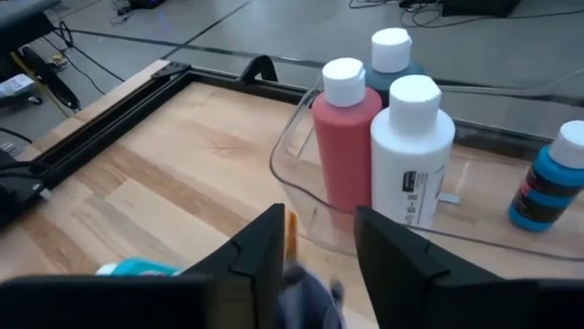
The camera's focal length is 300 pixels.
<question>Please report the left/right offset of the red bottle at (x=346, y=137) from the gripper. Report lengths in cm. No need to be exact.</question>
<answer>3 centimetres right, more or less.</answer>
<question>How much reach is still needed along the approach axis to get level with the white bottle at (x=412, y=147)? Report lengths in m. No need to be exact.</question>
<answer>Roughly 0.07 metres ahead of the tips.</answer>
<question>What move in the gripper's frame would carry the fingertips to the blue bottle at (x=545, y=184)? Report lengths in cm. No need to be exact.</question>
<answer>Shift 18 centimetres right, 3 centimetres down and 11 centimetres forward.</answer>
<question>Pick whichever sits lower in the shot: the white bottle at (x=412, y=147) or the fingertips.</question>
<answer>The fingertips are lower in the shot.</answer>
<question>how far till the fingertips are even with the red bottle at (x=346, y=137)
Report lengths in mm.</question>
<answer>Looks like 101 millimetres.</answer>
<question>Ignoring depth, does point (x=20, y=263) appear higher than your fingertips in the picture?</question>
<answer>No.</answer>
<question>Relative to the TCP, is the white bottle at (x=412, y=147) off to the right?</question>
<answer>Yes</answer>
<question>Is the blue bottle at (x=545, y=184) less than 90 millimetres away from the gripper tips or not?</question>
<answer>No</answer>
